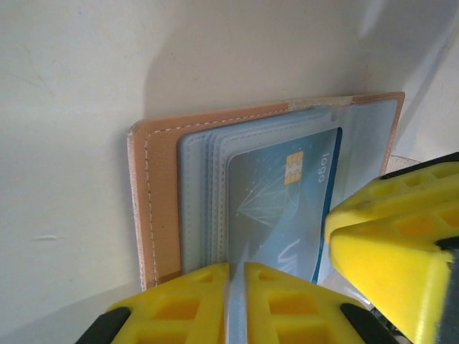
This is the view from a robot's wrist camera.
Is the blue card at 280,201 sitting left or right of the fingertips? right
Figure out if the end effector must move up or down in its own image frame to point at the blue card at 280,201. up
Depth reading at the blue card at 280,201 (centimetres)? 10.0cm
